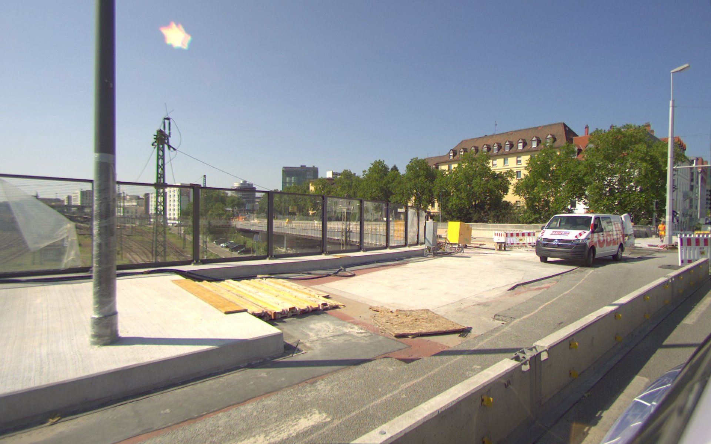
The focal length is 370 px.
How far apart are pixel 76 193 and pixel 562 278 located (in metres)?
11.4

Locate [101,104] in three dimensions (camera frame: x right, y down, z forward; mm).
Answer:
(-2525, -1101, 3728)

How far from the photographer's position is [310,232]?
61.0 meters

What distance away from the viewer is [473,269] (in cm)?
1154

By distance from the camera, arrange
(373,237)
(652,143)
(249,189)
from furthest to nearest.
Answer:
(652,143), (373,237), (249,189)

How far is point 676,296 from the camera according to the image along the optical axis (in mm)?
6635

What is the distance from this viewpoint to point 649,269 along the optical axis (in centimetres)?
1149

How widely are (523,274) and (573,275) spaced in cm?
127

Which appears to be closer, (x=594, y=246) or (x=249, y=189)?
(x=249, y=189)

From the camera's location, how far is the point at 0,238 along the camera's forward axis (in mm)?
6593

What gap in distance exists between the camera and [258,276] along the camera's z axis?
8592 millimetres

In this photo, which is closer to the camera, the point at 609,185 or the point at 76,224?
the point at 76,224

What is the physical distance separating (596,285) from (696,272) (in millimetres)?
2044

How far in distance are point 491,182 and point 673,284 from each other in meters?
72.3

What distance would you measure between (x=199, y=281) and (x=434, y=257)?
9.28 m

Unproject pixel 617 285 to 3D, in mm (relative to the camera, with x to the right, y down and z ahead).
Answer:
(6225, 1534, 8597)

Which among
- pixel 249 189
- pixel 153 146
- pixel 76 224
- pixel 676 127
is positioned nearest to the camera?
pixel 76 224

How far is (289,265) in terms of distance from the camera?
9.73 metres

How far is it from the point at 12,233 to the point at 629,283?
13.2 m

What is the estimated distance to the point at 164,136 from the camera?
58.3ft

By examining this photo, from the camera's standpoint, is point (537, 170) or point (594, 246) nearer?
point (594, 246)

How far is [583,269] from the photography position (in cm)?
1261

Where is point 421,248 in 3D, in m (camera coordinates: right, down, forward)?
(3.14, 1.29, 16.35)
